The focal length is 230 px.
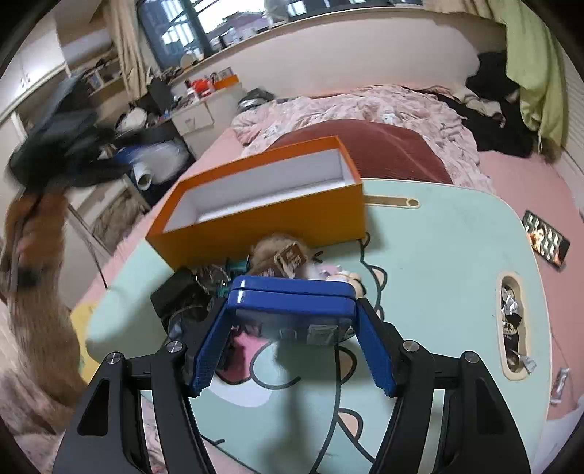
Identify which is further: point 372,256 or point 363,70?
point 363,70

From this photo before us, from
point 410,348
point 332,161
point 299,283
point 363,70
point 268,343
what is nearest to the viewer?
point 410,348

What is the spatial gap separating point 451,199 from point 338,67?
54.67 inches

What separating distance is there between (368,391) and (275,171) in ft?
0.963

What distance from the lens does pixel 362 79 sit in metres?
1.089

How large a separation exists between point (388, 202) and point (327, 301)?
20.9 centimetres

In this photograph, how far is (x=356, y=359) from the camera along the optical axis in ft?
0.540

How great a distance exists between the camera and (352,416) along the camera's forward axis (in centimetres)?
13.3

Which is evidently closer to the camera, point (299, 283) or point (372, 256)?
point (299, 283)

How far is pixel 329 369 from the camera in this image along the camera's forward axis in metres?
0.167

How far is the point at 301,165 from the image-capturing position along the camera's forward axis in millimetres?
305

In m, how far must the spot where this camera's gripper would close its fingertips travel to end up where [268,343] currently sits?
0.097

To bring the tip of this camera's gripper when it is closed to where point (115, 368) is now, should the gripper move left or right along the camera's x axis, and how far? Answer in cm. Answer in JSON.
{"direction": "left", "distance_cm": 6.6}

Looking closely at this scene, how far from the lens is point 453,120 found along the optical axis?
1.290 feet

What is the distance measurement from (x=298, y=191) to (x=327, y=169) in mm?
53

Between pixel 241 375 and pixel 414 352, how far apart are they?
0.574ft

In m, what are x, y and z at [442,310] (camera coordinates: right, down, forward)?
(0.137, 0.060, 0.161)

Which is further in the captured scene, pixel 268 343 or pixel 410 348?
pixel 268 343

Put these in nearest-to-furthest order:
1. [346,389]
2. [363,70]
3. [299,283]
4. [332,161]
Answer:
[299,283]
[346,389]
[332,161]
[363,70]

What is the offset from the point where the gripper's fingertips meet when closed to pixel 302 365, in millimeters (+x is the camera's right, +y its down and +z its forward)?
(10, 71, 48)

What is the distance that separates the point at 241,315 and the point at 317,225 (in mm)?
137

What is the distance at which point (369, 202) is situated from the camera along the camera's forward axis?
10.99 inches

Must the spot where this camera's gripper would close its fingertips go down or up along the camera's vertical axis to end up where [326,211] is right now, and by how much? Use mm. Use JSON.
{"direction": "up", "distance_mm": 68}

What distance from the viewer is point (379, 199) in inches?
10.85

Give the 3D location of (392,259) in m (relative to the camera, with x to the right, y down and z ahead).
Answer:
(0.107, 0.016, 0.216)

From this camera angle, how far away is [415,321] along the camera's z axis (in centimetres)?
16.6

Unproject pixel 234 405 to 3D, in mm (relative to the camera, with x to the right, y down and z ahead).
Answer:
(-51, 151, 166)
